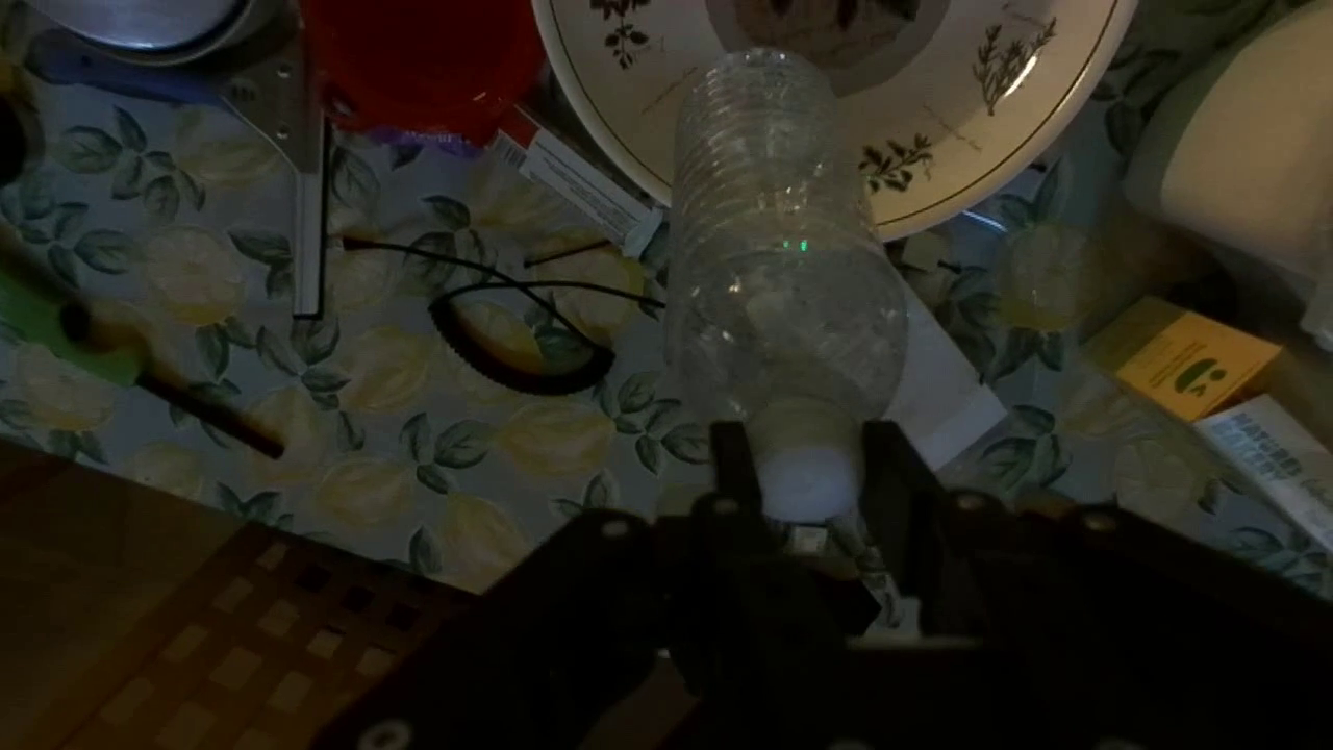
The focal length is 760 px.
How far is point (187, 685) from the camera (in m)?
0.70
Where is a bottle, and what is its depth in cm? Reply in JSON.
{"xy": [785, 292], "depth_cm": 18.2}
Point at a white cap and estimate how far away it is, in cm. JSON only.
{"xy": [807, 488], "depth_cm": 16.0}
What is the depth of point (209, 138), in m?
0.52
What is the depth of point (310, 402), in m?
0.59
